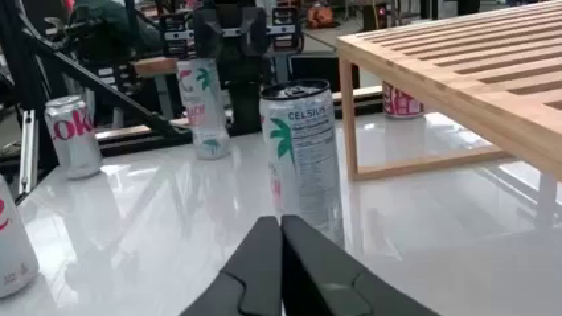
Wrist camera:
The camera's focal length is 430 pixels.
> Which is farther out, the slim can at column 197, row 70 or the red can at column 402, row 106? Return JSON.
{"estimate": "red can"}
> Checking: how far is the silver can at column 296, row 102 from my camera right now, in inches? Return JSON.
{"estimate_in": 12.3}
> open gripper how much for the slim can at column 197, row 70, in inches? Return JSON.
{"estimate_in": 2.2}
